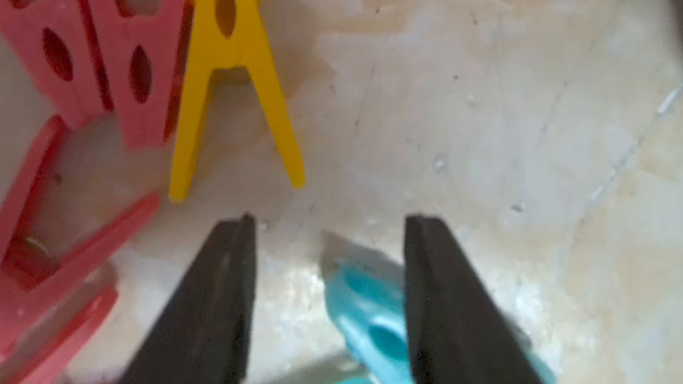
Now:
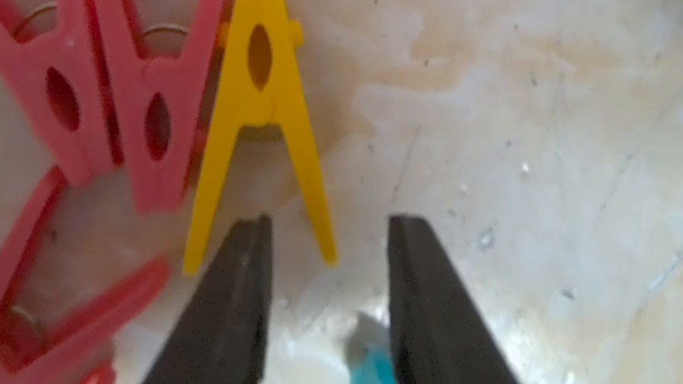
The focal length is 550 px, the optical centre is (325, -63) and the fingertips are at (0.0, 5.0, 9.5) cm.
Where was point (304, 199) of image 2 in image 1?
[273, 135]
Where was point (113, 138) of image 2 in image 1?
[103, 87]
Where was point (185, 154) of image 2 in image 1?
[166, 97]
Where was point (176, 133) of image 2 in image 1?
[156, 79]
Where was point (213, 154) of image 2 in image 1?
[189, 97]
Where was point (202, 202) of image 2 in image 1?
[183, 140]
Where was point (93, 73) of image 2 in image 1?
[82, 32]
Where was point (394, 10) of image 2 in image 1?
out of view
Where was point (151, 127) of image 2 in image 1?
[135, 75]
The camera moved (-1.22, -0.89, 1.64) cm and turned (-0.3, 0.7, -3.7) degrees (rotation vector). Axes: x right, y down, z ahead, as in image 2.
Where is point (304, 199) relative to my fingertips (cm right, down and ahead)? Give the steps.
Match in image 1: (273, 135)
Lens distortion: small
Without the rotation = (273, 135) rotated by (0.3, -0.7, 3.7) degrees = (254, 128)
Disparity in y = 128 - 199 = -71 px
Pixels from centre = 128 - (-63) = 191 px
Depth = (focal length * move down - pixels from centre * move ahead) / disparity = (550 * (-0.89) - 191 * 1.64) / (-71) = (-489.5 - 313.24) / (-71) = -802.74 / (-71) = 11.3 cm
Right of the camera ~ -0.4 cm
Down from the camera ~ 5.0 cm
Offset = (right, down, depth) - fingertips = (-0.4, 5.0, 11.3) - (0.0, 5.0, 9.5) = (-0.4, 0.0, 1.8) cm
Would closing now pinch that exact spot? no
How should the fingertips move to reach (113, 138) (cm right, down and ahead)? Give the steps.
Match in image 1: (103, 87)
Lens distortion: small
Without the rotation = (103, 87) rotated by (0.3, -0.7, 3.7) degrees = (86, 70)
Disparity in y = 70 - 138 = -68 px
Pixels from centre = 70 - (-63) = 133 px
Depth = (focal length * move down - pixels from centre * move ahead) / disparity = (550 * (-0.89) - 133 * 1.64) / (-68) = (-489.5 - 218.12) / (-68) = -707.62 / (-68) = 10.4 cm
Right of the camera ~ -4.0 cm
Down from the camera ~ 3.6 cm
Offset = (right, down, depth) - fingertips = (-4.0, 3.6, 10.4) - (0.0, 5.0, 9.5) = (-4.0, -1.4, 0.9) cm
Would closing now pinch that exact spot? maybe
